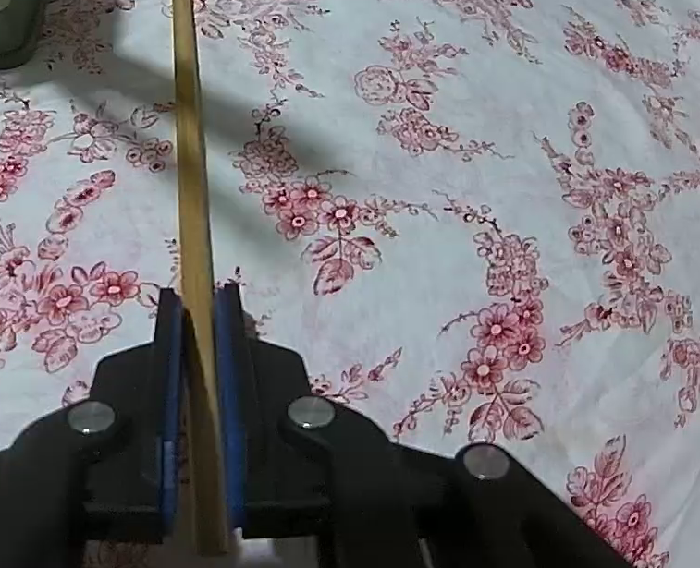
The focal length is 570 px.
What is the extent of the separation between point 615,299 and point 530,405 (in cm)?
4.5

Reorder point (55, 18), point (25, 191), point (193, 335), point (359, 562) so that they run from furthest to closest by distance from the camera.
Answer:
point (55, 18) → point (25, 191) → point (193, 335) → point (359, 562)

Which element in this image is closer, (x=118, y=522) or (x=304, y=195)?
(x=118, y=522)

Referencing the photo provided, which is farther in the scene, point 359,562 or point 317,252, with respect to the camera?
point 317,252

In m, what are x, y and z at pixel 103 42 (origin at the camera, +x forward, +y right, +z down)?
(0.174, -0.086, -0.085)

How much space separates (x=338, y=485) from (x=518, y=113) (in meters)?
0.16

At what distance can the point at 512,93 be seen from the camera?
194mm

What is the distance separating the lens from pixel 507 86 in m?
0.20

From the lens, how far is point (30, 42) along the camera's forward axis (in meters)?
0.17

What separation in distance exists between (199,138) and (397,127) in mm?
63

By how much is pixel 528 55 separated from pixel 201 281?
0.16 m

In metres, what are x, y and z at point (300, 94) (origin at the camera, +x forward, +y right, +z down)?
(0.175, -0.015, -0.061)

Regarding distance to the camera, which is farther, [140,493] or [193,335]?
[193,335]

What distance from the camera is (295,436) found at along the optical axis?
0.257 ft

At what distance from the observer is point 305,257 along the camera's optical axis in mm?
146

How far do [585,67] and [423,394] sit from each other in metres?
0.16

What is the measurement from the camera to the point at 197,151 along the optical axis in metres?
0.15

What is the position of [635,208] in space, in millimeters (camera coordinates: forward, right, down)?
(174, 98, -20)

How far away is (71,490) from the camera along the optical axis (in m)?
0.06

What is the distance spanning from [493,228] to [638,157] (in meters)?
0.08

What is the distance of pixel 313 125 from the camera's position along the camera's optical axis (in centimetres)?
16.9

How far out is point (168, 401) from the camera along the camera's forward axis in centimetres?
8.2

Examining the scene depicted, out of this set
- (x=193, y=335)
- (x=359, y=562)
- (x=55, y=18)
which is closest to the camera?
(x=359, y=562)
